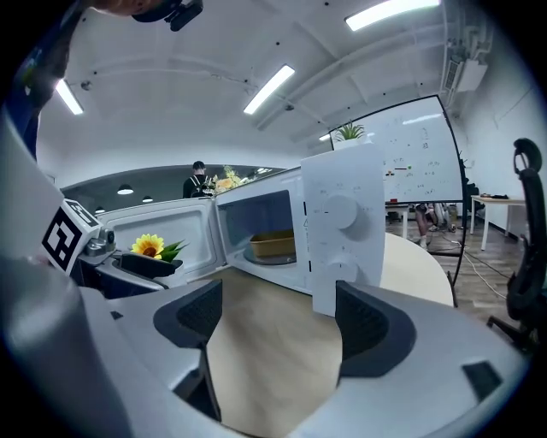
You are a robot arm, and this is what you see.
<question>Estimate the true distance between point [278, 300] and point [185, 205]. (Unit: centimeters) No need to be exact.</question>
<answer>36 centimetres</answer>
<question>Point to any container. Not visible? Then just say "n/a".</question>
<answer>[273, 244]</answer>
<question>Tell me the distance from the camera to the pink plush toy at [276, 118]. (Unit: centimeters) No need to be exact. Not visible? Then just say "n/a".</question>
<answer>n/a</answer>
